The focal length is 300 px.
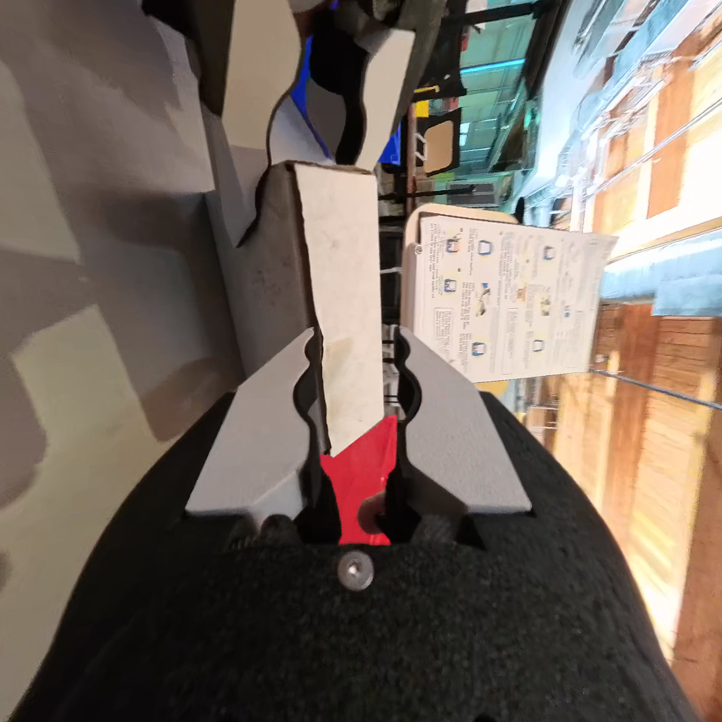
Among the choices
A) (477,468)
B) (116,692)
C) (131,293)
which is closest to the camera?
(116,692)

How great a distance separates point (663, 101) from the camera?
10.471 ft

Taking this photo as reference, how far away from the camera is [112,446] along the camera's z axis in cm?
14.1

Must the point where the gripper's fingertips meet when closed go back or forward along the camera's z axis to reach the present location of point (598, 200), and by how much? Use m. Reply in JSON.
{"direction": "forward", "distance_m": 4.252}

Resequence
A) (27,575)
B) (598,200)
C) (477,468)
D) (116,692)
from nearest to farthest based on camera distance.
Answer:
(116,692) → (477,468) → (27,575) → (598,200)

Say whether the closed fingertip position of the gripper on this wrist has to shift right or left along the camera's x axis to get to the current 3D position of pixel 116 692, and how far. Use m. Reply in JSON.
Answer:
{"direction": "left", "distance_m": 0.030}

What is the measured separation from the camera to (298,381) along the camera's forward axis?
0.10 m

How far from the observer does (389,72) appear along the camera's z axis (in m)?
0.14

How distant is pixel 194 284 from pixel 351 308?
0.343 ft

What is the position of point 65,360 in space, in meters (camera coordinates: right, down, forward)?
(-0.118, 0.000, 0.122)

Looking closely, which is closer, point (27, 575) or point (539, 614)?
point (539, 614)

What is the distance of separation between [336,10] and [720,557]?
14.365 ft

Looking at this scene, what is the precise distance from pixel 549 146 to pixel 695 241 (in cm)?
336.5

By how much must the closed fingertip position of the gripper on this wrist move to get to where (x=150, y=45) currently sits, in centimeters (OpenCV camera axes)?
(-10.7, -14.6, 0.3)

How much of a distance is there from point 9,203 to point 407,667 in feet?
0.56

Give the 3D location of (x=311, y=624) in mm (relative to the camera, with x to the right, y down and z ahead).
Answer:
(-7, 38, 44)

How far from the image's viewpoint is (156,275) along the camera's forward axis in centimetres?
16.3

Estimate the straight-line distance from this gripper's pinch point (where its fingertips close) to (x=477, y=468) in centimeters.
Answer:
9.6

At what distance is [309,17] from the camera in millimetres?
134

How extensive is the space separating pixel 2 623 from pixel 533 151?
6593 millimetres

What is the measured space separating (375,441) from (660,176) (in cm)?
482.1

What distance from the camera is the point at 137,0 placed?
147 mm

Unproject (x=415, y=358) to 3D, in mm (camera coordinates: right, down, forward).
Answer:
(20, -1, 109)

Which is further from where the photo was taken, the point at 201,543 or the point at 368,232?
the point at 368,232

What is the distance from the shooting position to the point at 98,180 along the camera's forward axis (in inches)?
5.21

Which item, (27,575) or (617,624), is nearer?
(617,624)

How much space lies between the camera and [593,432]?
475.1 cm
